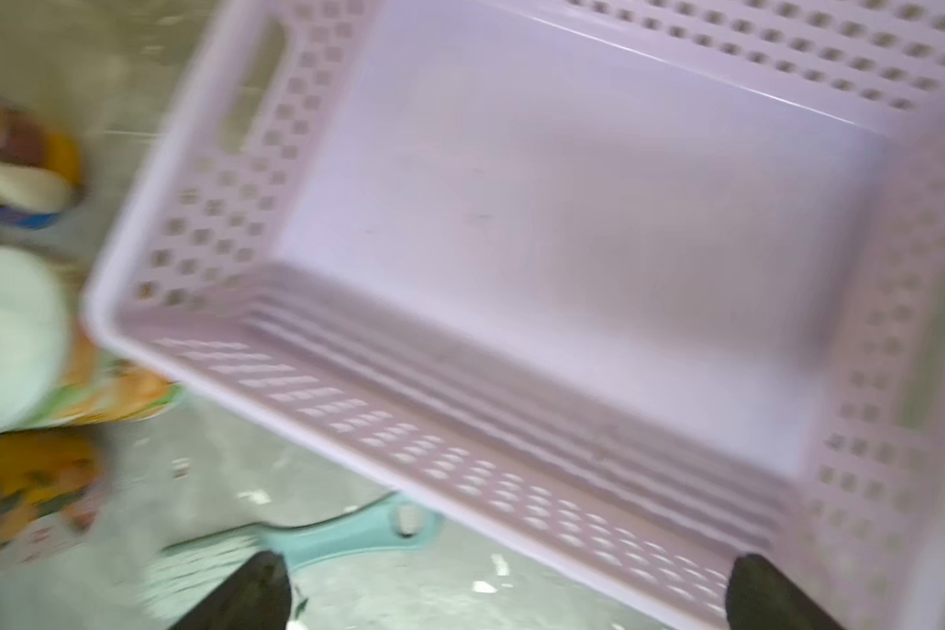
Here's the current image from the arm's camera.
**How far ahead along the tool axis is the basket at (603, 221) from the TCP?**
It's 19.4 cm.

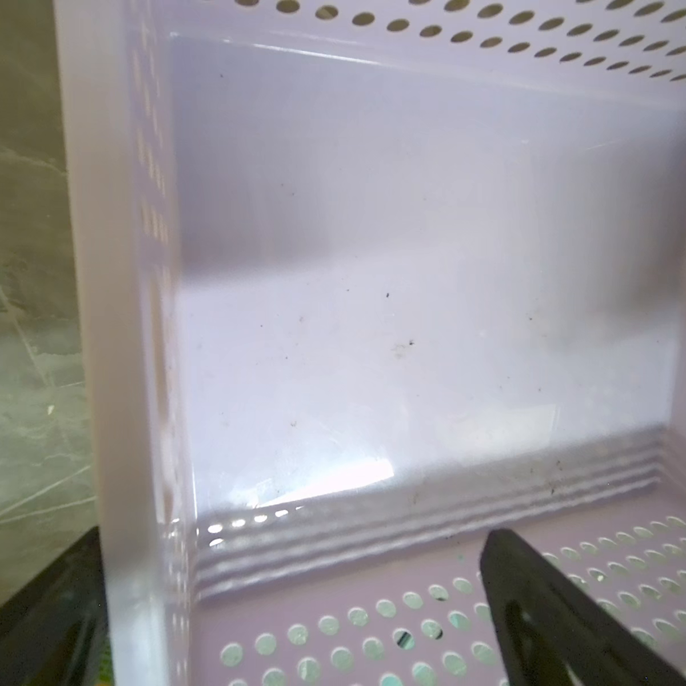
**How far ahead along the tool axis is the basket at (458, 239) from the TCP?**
It's 12.7 cm.

